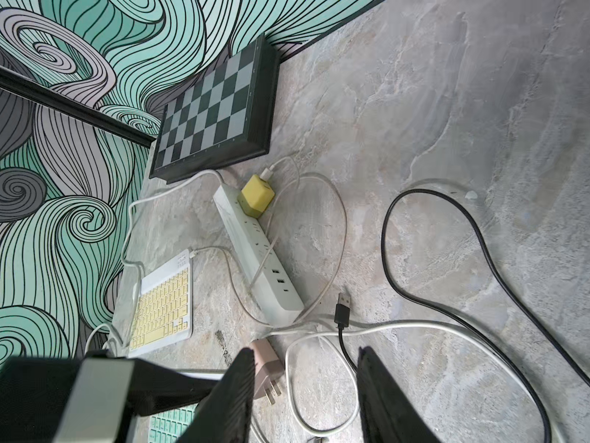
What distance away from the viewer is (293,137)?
0.359 meters

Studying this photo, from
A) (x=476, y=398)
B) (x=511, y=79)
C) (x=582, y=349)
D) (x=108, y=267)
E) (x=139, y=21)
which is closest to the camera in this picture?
(x=582, y=349)

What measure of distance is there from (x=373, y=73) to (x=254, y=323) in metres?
0.330

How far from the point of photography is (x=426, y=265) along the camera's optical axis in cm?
21.8

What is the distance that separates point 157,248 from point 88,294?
278mm

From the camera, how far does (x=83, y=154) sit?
67.7 centimetres

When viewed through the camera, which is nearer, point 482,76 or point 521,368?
point 521,368

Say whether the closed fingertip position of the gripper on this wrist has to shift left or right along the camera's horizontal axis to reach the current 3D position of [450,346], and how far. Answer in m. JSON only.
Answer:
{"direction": "right", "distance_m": 0.122}

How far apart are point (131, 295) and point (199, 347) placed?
335 millimetres

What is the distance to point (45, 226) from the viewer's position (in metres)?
0.618

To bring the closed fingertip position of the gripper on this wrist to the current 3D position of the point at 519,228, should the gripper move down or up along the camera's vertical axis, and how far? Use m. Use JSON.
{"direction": "up", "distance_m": 0.045}

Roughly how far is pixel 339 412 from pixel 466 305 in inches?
5.98

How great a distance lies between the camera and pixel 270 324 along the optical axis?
0.262m

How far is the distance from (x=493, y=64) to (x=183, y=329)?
1.736 ft

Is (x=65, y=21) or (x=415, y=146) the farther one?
(x=65, y=21)

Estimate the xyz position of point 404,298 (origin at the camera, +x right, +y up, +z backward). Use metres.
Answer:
(0.100, -0.065, -0.224)

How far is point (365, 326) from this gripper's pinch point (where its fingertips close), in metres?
0.167

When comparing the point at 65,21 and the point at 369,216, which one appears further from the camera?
the point at 65,21

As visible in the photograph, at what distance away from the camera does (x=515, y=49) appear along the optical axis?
20.6 cm

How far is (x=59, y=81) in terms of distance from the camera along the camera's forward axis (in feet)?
1.916

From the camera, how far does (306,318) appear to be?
0.285m

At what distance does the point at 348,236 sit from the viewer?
0.893 ft

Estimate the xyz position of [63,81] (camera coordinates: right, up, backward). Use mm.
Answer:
(-533, 301, -583)

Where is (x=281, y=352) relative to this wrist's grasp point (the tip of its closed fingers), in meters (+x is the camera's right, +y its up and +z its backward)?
(-0.018, -0.096, -0.203)

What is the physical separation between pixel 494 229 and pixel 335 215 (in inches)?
5.79

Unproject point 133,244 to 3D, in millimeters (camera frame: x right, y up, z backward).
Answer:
(-437, -58, -685)

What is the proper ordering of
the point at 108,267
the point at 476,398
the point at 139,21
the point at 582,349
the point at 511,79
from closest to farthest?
the point at 582,349, the point at 476,398, the point at 511,79, the point at 139,21, the point at 108,267
